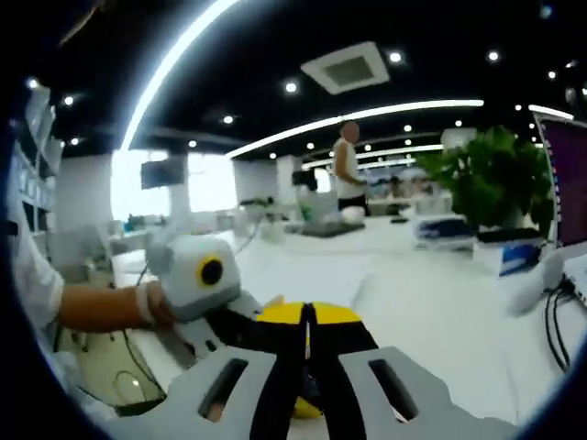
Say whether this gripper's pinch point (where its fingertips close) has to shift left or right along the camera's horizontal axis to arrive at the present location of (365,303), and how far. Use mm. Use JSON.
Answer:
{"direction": "right", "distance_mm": 74}

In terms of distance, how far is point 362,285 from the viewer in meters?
0.302

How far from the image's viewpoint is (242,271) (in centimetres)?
43.2

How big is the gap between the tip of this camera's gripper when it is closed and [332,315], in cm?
3.8

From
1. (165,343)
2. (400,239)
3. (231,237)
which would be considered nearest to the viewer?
(165,343)

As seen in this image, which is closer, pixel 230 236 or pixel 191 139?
pixel 230 236

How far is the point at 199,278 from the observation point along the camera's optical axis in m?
0.133

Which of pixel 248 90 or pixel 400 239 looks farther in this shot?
pixel 248 90

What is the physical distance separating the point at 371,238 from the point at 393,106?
12.467 ft

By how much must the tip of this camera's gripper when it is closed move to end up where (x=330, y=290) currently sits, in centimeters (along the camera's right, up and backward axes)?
(3.2, -7.1, -17.6)

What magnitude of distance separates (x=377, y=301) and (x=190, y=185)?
16.128ft

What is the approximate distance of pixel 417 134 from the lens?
14.935ft

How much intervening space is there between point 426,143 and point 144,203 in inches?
290.02

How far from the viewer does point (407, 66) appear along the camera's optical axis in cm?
205.7

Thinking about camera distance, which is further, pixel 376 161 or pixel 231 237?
pixel 376 161

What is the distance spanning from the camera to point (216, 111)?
10.361 ft

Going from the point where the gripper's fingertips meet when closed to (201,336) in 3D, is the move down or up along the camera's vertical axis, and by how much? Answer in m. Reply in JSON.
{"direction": "down", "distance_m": 0.045}

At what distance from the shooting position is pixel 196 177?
4.309 meters

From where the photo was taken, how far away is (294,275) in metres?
0.384

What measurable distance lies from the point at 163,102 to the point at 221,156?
9.111 feet

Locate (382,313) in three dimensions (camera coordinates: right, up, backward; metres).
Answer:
(0.100, -0.126, -0.210)

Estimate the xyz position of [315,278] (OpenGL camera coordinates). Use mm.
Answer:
(23, -124, -362)

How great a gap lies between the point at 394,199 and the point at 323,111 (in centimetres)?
236.8

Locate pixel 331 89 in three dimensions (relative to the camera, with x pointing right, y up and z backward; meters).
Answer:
(0.434, 1.977, -2.622)

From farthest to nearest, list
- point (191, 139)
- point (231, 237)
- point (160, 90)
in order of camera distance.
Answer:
1. point (191, 139)
2. point (160, 90)
3. point (231, 237)

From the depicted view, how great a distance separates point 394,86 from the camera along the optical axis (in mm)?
2708

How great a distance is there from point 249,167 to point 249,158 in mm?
302
